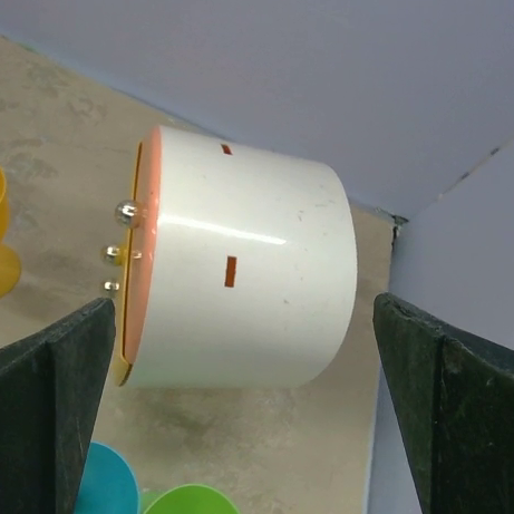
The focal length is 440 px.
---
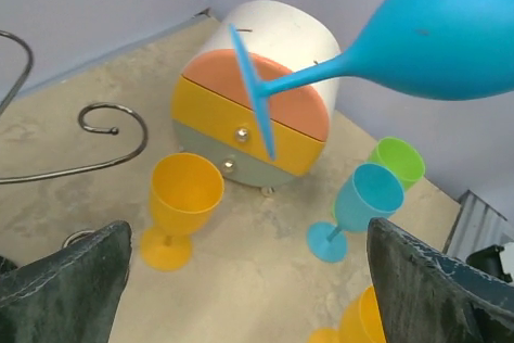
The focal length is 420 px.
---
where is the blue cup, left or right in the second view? right
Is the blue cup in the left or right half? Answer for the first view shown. left
